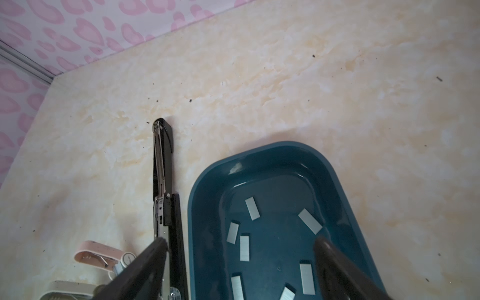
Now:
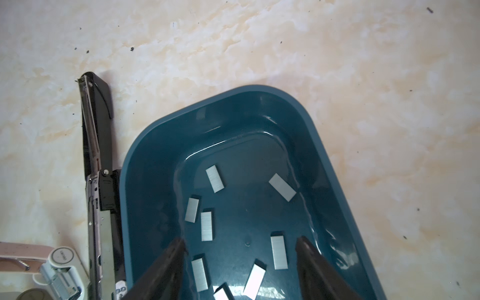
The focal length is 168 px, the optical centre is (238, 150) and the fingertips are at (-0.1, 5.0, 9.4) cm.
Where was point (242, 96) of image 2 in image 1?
[279, 148]
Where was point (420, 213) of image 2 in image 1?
[441, 258]
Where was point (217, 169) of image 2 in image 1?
[254, 200]
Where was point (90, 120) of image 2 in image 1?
[159, 154]
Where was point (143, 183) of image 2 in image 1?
[201, 208]
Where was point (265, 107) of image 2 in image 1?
[296, 156]
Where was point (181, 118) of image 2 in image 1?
[233, 161]
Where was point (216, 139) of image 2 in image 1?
[254, 175]
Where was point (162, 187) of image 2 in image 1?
[211, 212]
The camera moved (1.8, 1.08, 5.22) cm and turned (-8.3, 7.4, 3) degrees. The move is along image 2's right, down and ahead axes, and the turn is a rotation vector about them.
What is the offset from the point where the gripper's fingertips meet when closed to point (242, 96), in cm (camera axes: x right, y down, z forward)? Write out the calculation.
In image 1: (279, 148)
Lens distortion: small, but non-square pixels can throw off triangulation
Estimated depth ≈ 14.2 cm
Right of the camera ≈ 0.3 cm
Down from the camera ≈ -4.3 cm
From the fingertips = (right, down, depth) − fingertips = (0.3, -4.3, 14.2) − (-0.1, 5.0, 9.4) = (0.4, -9.3, 4.8) cm
Would closing now pinch that exact spot? no
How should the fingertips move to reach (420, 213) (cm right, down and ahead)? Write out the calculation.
In image 1: (441, 258)
Lens distortion: small
Without the rotation = (441, 258) rotated by (8.3, -7.4, -3) degrees = (388, 208)
Shift in x = 388 − 420 = -32 px
Pixels from centre = 388 − 238 = 150 px
Depth = (focal length × move right − pixels from centre × move ahead) ÷ shift = (168 × 1.8 − 150 × 5.22) ÷ (-32) = (302.4 − 783) ÷ (-32) = -480.6 ÷ (-32) = 15.0 cm
Right of the camera ≈ 16.3 cm
Down from the camera ≈ 5.3 cm
From the fingertips = (right, down, depth) − fingertips = (16.3, 5.3, 15.0) − (-0.1, 5.0, 9.4) = (16.4, 0.3, 5.6) cm
Would closing now pinch that exact spot? no
